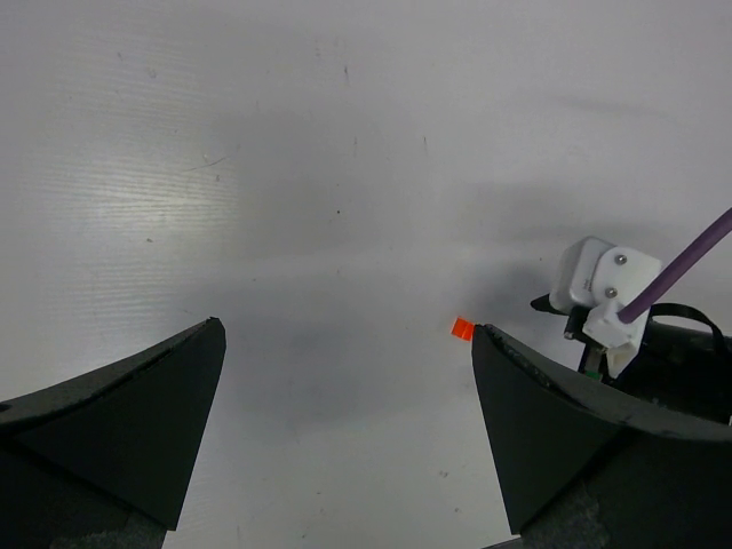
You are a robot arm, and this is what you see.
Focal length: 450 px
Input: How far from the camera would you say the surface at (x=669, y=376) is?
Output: 268 mm
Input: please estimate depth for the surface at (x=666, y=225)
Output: 497 mm
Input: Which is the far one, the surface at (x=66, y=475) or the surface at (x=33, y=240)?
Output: the surface at (x=33, y=240)
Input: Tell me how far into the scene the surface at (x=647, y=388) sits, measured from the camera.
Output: 273 mm
